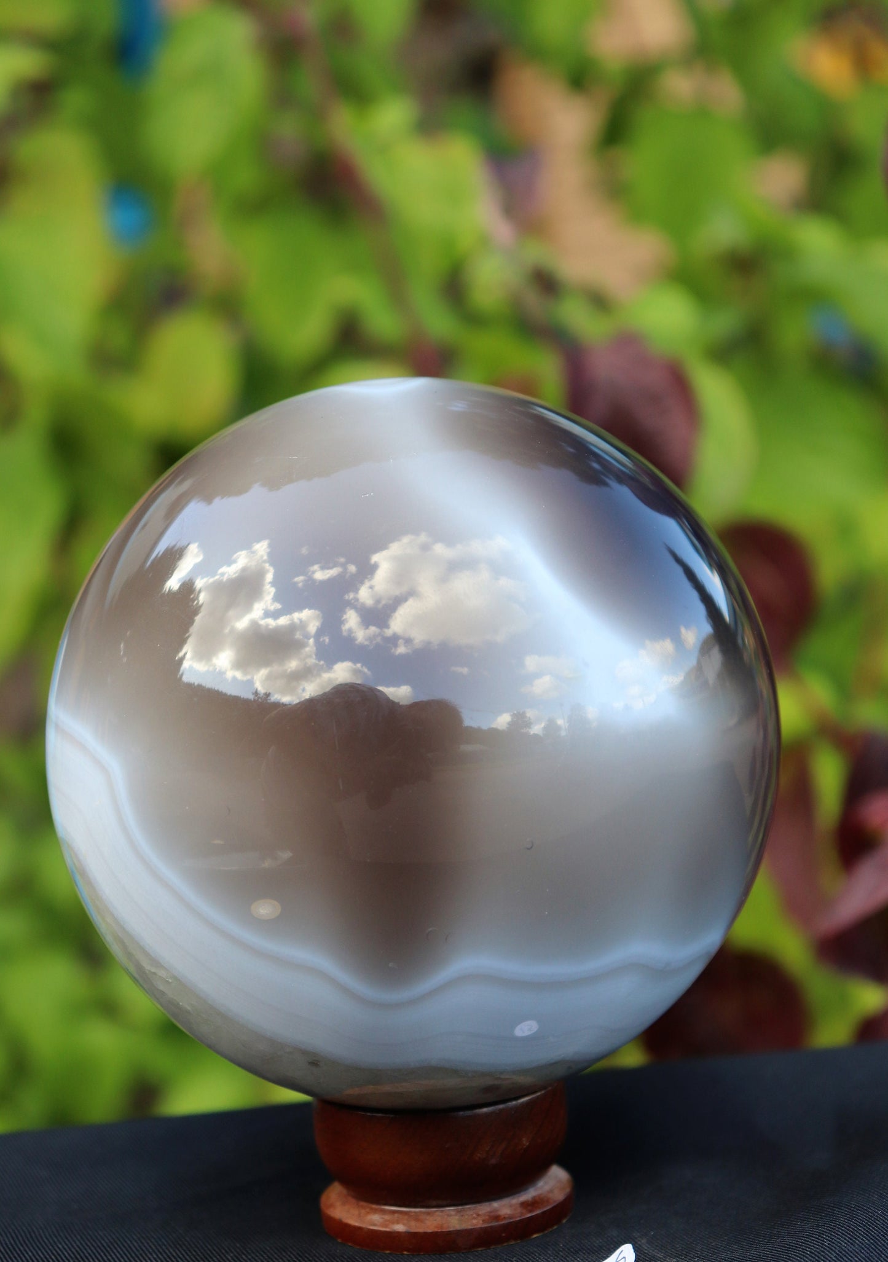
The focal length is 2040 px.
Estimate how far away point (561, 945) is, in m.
0.271
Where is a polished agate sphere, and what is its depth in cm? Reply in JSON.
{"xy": [412, 743], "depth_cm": 26.2}
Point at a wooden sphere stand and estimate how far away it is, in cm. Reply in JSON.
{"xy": [443, 1174], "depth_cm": 28.9}
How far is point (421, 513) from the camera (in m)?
0.272
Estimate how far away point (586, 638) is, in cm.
26.9
